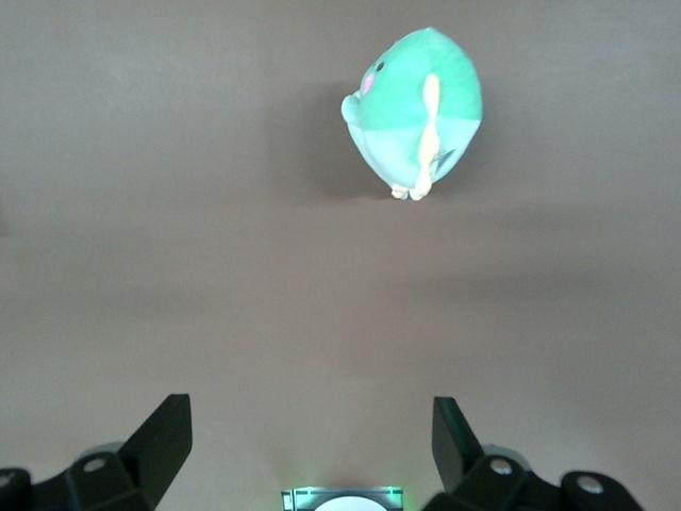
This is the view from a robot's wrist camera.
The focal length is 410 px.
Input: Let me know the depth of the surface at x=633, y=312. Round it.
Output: 0.56 m.
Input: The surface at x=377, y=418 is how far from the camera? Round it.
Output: 0.62 m or so.
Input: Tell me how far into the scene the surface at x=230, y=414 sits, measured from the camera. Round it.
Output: Maybe 0.62 m.
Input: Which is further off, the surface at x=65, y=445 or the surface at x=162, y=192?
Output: The surface at x=65, y=445 is farther.
